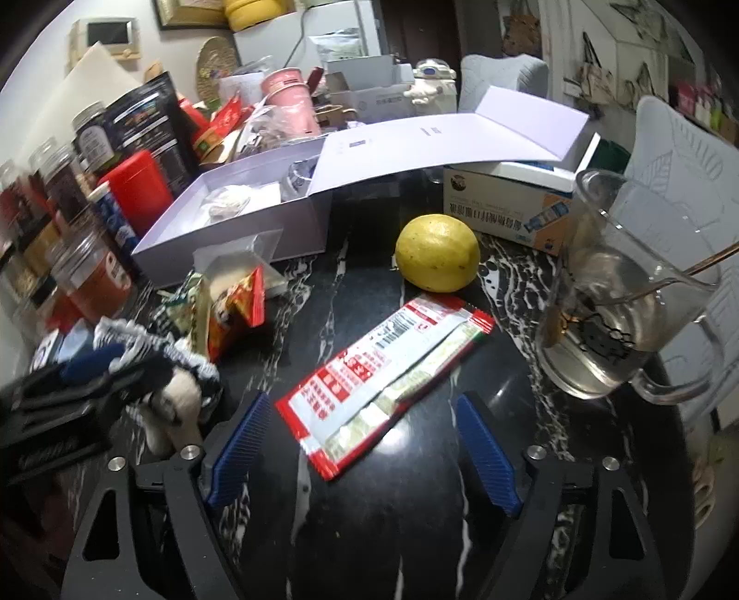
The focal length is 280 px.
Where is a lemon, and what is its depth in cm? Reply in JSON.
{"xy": [437, 254], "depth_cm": 16.7}
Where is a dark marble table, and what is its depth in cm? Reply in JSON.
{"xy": [415, 530], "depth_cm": 10.9}
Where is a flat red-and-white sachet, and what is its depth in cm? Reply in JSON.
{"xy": [383, 378], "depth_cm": 15.4}
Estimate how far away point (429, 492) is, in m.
0.121
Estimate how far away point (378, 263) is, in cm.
23.7
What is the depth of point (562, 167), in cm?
17.9
